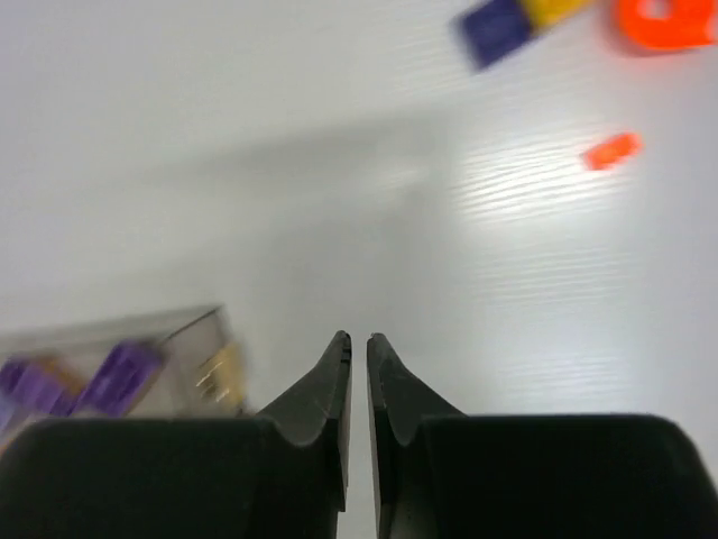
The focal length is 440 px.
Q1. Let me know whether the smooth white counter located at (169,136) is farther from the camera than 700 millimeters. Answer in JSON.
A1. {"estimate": false}

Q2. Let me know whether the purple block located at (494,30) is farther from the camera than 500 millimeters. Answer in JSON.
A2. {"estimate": false}

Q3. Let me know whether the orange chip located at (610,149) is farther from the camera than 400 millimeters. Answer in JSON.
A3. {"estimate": false}

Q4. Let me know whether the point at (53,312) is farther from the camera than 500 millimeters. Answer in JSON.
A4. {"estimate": false}

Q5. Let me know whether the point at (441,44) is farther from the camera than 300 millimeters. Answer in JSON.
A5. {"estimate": false}

